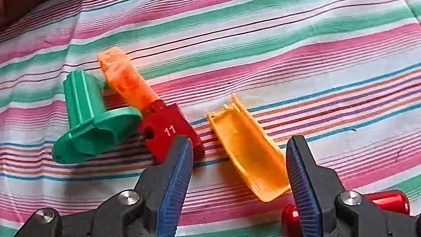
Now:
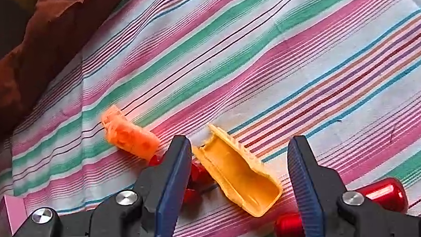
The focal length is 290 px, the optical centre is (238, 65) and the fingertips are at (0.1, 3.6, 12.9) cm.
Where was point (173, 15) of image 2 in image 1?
out of view
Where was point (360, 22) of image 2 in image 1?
[388, 51]
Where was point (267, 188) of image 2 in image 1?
[275, 175]
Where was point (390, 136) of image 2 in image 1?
[396, 156]
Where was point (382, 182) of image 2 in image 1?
[392, 192]
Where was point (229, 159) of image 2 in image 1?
[241, 137]
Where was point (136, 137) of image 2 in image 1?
[139, 87]
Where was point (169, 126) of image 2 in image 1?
[174, 88]
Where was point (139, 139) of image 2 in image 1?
[140, 90]
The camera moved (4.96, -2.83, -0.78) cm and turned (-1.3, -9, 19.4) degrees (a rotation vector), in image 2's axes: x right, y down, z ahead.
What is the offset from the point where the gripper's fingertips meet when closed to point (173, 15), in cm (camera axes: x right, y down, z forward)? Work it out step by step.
Match in image 1: out of view, so can't triangulate
Estimated depth ≈ 28.9 cm
Right of the camera ≈ -6.7 cm
Down from the camera ≈ -5.1 cm
From the fingertips = (right, down, depth) - fingertips = (-6.7, -5.1, 28.9) - (0.1, 3.6, 12.9) = (-6.8, -8.7, 16.0) cm
Between the fingers? no
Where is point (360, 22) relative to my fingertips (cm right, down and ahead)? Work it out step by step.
Match in image 1: (388, 51)
Lens distortion: too large to triangulate
Estimated depth ≈ 19.5 cm
Right of the camera ≈ 8.8 cm
Down from the camera ≈ -3.0 cm
From the fingertips = (right, down, depth) - fingertips = (8.8, -3.0, 19.5) - (0.1, 3.6, 12.9) = (8.7, -6.6, 6.6) cm
Between the fingers? no
